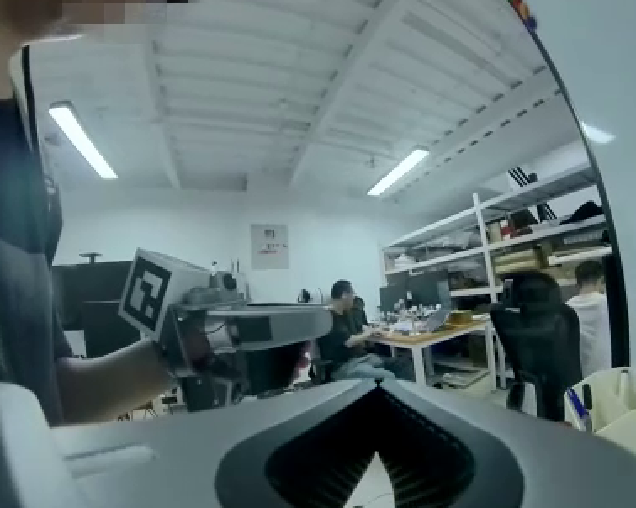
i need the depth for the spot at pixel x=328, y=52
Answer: Somewhere near 1.60 m.
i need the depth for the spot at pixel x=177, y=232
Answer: Somewhere near 3.08 m.
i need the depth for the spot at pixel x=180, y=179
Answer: Somewhere near 3.18 m.
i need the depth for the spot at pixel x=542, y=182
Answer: Somewhere near 1.47 m.
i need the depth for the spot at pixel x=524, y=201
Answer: Somewhere near 1.86 m.
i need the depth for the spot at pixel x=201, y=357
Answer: Somewhere near 0.21 m.
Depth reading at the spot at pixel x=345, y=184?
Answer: 3.77 m.
